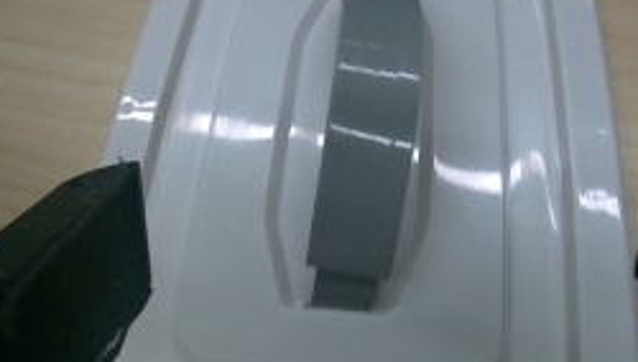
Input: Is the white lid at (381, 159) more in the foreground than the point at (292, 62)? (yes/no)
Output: yes
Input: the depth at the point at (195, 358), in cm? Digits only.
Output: 17.1
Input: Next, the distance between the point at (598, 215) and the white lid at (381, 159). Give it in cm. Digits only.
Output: 7.3
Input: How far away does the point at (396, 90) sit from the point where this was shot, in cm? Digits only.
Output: 15.4
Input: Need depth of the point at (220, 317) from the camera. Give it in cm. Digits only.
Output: 17.6
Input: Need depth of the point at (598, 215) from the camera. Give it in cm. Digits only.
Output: 16.8
